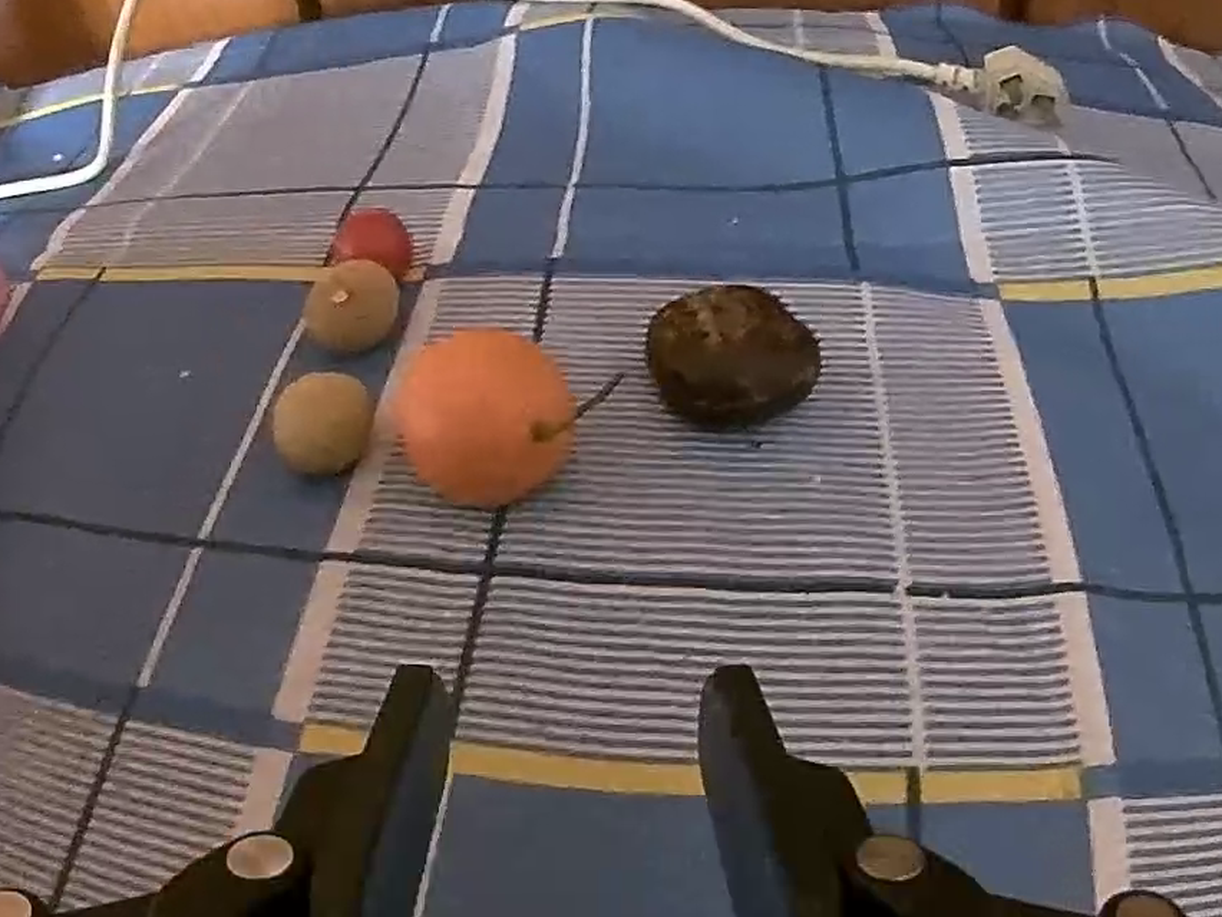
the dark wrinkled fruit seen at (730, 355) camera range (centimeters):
21.0
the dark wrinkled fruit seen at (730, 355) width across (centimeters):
4.2
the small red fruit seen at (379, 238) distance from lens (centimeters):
26.1
